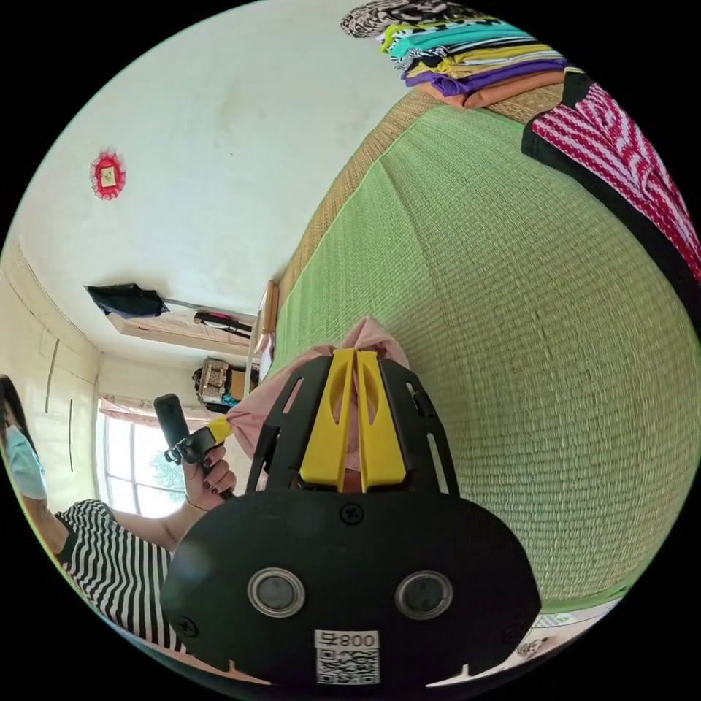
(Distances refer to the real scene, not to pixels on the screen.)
measured distance point <186, 300> to point <448, 388> = 61.5 inches.
viewer distance to point <350, 183> = 16.7 inches.
depth reading for point <350, 228> = 14.8 inches.
point <326, 181> camera range = 21.7 inches.
nearer of point <180, 340> and point <448, 388> = Point <448, 388>.
